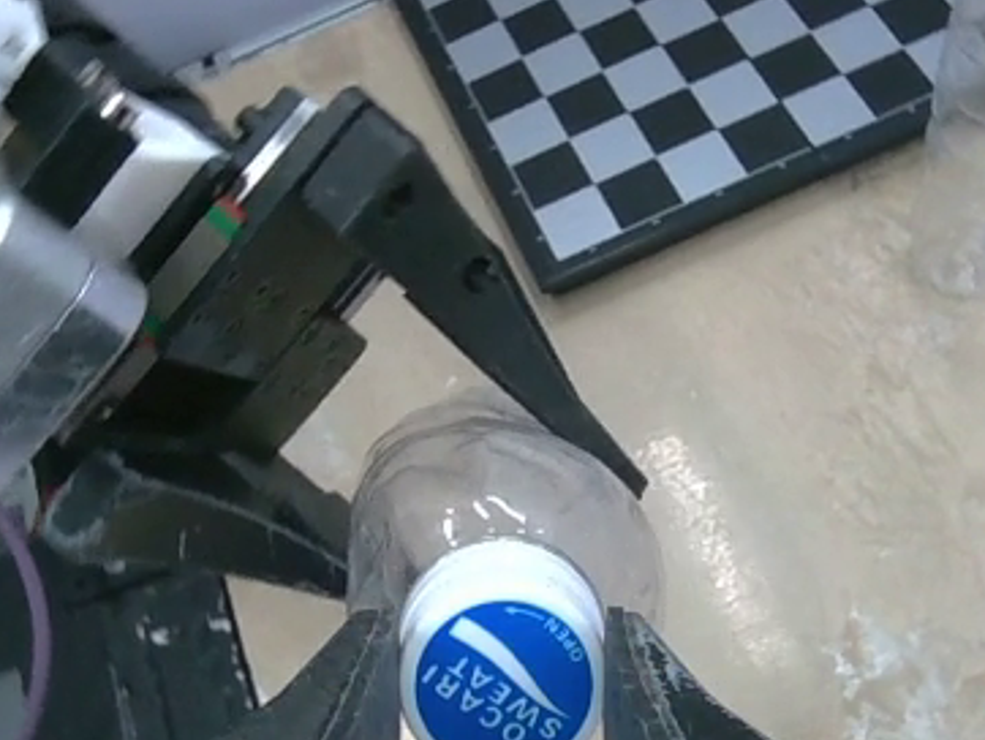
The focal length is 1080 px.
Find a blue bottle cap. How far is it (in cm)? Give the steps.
Position in the image: (502, 624)
Edges: (404, 659), (602, 659)
Span in the image = 602 - 404 = 198 px
Real span ≈ 2.5 cm
Distance = focal length * real span / span in the image = 1080 * 2.5 / 198 = 13.6 cm
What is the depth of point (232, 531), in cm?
22.5
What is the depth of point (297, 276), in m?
0.214
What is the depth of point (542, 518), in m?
0.182
